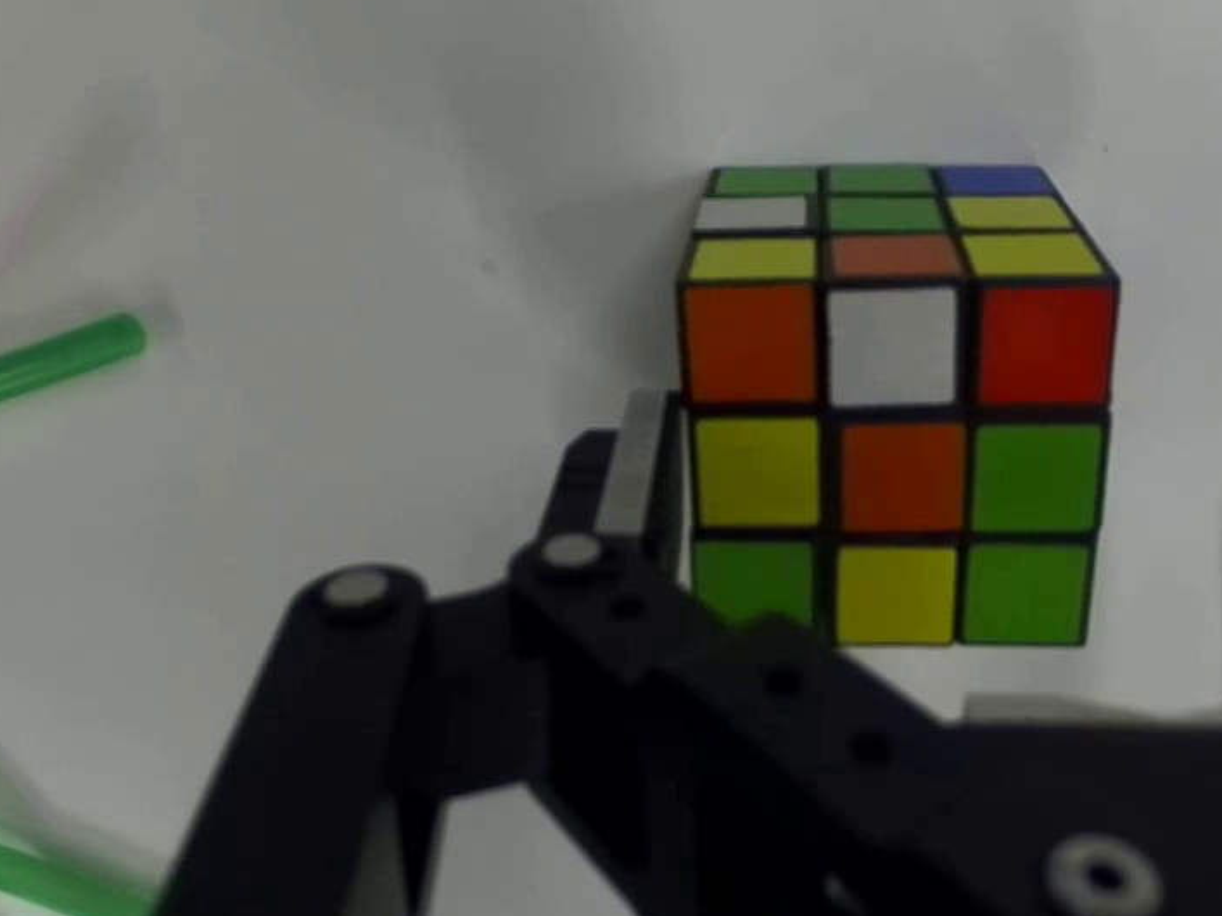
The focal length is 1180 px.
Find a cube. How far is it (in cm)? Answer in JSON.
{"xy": [896, 286], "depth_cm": 14.1}
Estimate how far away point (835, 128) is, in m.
0.19
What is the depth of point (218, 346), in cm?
21.0
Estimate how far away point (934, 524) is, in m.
0.15
